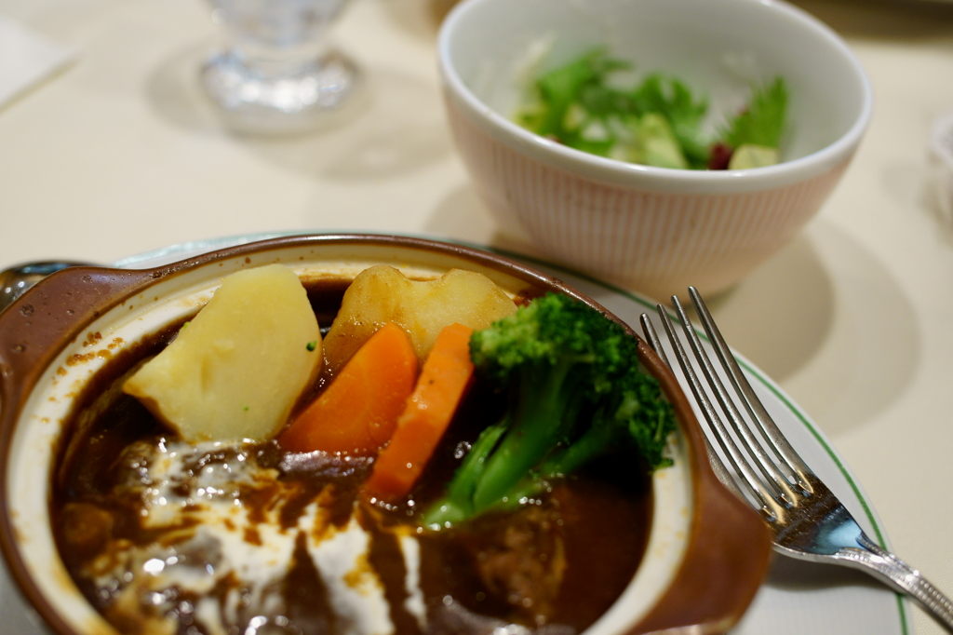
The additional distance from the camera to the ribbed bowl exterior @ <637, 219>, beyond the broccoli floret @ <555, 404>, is 51 mm.
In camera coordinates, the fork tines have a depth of 217 mm.
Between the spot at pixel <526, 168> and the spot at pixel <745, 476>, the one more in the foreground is the spot at pixel <745, 476>.
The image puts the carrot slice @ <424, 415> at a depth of 190 mm.
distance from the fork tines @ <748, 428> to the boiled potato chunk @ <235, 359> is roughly 113 mm
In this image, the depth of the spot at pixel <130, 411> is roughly 202 mm.
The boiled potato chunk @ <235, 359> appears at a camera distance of 197 mm.
